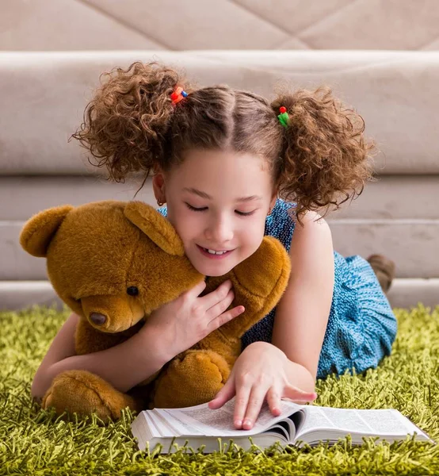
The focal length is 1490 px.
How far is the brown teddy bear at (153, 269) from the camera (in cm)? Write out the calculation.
Endpoints: (22, 247), (284, 247)
True size ≈ 29.4 cm
Size in pixels = 284 − 22 = 262 px
Distance from the camera = focal length × true size ÷ size in pixels = 1490 × 29.4 ÷ 262 = 167.2 cm
